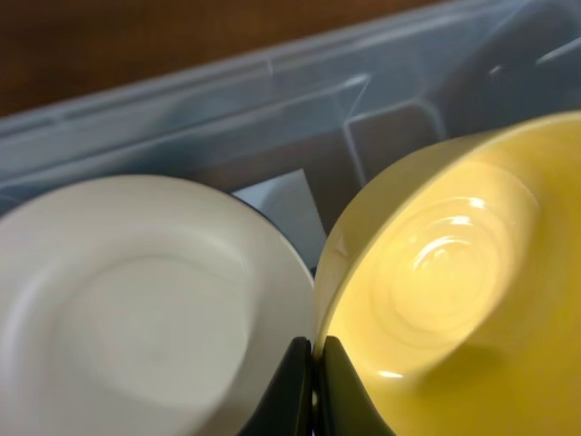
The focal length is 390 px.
- Estimate, in the real 3D scene, the distance from point (415, 223) to point (93, 41). [mm] Tell me briefly.
- Roughly 262 mm in a straight line.
- Estimate, in the real 3D scene, the distance from point (109, 409) to point (5, 389). [mm] Tell me briefly.
- Roughly 56 mm in a straight line.
- Estimate, in the real 3D scene, the distance from point (281, 95) to point (443, 276). [mm] Tell me briefly.
- Roughly 115 mm in a straight line.
- Compare the depth of point (443, 276) and point (5, 389); which is closer to the camera? Tell me briefly.
- It looks like point (443, 276) is nearer.
- Estimate the distance from the camera to point (109, 409). [mm] Tell me briefly.
- Maybe 249 mm.
- Say the depth of point (93, 41). [mm] Tell me briefly.
- Its depth is about 280 mm.
- Distance of point (281, 95) from the lens in mm? Tell me briefly.
- Roughly 195 mm.
